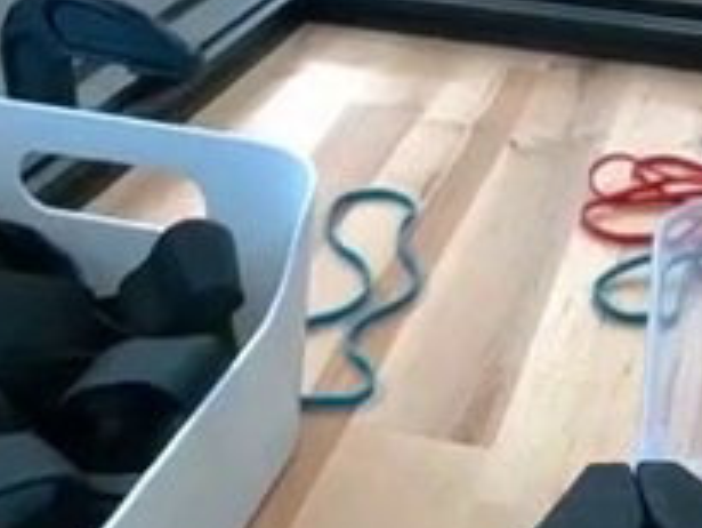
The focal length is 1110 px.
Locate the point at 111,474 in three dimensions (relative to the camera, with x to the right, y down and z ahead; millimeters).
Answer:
(-51, 46, 252)

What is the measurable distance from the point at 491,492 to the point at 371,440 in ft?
0.133

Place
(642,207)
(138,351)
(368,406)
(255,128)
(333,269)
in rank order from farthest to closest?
(255,128) → (642,207) → (333,269) → (368,406) → (138,351)

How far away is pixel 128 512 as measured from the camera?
0.218m

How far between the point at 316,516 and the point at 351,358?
0.072m

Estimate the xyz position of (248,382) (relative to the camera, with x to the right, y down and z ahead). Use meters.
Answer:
(-0.023, 0.028, 0.268)

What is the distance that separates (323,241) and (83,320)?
0.509 ft

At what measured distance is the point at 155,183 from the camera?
0.465 meters

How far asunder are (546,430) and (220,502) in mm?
103

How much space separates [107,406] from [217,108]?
0.983 feet

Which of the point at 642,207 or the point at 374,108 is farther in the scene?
the point at 374,108

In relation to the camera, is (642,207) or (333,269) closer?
(333,269)

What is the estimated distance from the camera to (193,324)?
293 millimetres

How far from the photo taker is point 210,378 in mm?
260

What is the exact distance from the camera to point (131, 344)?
0.864 ft

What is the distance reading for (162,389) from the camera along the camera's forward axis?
0.249 meters

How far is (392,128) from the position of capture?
514 mm

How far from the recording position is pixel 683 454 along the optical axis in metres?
0.308

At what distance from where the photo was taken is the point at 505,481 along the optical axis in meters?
0.304

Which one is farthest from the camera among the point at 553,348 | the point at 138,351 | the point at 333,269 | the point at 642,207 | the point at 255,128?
the point at 255,128

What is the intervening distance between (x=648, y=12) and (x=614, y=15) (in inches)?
1.13

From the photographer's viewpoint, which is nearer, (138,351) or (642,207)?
(138,351)

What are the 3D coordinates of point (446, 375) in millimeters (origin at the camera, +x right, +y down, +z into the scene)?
(31, 35, 349)
